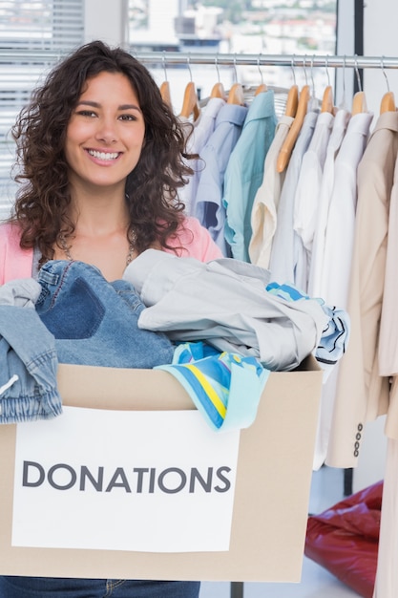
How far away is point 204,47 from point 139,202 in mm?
3633

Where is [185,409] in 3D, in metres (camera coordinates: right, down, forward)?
(-0.01, 0.12, 0.90)

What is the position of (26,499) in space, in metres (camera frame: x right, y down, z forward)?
(-0.19, 0.22, 0.92)

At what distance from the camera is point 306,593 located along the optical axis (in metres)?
2.54

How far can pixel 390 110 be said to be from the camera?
6.95 ft

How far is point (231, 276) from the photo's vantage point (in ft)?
3.42

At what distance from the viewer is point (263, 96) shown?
2162 mm

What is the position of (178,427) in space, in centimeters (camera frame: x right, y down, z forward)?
(-2, 14, 91)

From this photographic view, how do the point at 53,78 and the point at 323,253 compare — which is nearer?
the point at 53,78

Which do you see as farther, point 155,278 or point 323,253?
point 323,253

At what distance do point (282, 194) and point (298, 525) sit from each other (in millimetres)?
1239

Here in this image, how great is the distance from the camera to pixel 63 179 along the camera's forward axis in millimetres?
1563

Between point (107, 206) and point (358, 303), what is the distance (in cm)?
68

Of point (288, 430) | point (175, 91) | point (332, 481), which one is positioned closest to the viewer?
point (288, 430)

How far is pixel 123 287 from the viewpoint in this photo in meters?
1.08

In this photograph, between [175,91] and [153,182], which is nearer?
[153,182]

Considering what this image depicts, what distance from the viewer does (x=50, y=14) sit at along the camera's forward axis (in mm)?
3039

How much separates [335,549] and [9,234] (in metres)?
1.62

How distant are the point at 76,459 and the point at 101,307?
19 cm

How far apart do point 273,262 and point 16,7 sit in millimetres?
1599

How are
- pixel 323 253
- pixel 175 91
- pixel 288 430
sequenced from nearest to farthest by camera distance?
pixel 288 430 → pixel 323 253 → pixel 175 91

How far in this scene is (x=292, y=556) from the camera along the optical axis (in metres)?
0.95

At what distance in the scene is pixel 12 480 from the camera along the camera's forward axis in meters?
0.92
